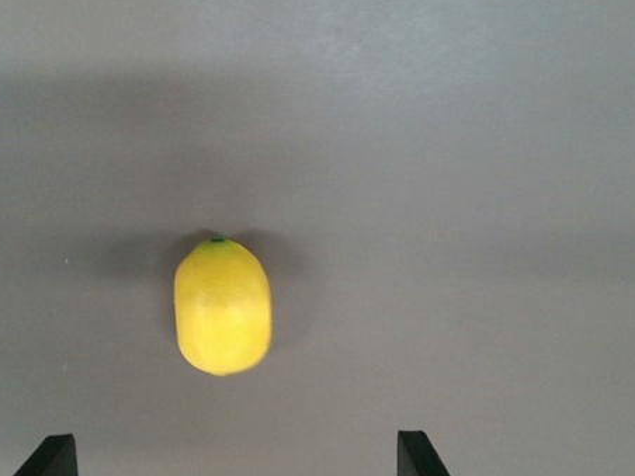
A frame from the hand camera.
Query: How much distance lies between the spot at 474,139 and the lemon @ 222,303, point to point? Report lengths in inches.
Result: Measured in 3D, the distance from the spot at 474,139 to the lemon @ 222,303 is 7.4 inches.
Query: What's the camera's distance to the spot at 115,274? Report lengths in inches.
Result: The depth of the spot at 115,274 is 14.1 inches.
Query: please estimate depth for the lemon @ 222,303
Report lengths in inches.
Result: The distance between the lens and the lemon @ 222,303 is 12.2 inches.
Query: How far from the camera would you say the spot at 276,21 is? Report lengths in inches.
Result: Relative to the camera, the spot at 276,21 sits at a depth of 12.6 inches.
Query: Need depth of the spot at 357,465 from the camera. Report lengths in inches.
Result: Seen from the camera, the spot at 357,465 lies at a depth of 16.7 inches.
